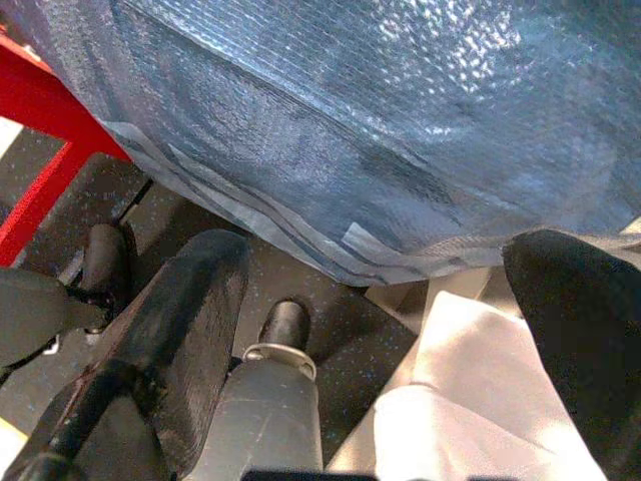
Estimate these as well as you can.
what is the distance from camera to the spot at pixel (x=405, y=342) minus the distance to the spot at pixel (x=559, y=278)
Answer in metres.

Around 0.540 m

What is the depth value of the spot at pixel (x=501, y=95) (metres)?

Around 0.110 m

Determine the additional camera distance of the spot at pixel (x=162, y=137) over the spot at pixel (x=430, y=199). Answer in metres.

Around 0.087 m

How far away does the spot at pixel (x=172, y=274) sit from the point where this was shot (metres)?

Around 0.070 m

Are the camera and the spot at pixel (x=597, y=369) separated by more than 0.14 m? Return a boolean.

False

